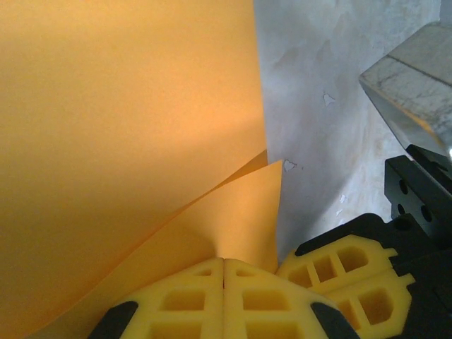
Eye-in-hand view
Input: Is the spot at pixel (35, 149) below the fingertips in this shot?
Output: no
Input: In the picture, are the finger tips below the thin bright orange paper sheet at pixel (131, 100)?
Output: yes
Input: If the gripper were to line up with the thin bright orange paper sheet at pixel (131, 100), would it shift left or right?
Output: left
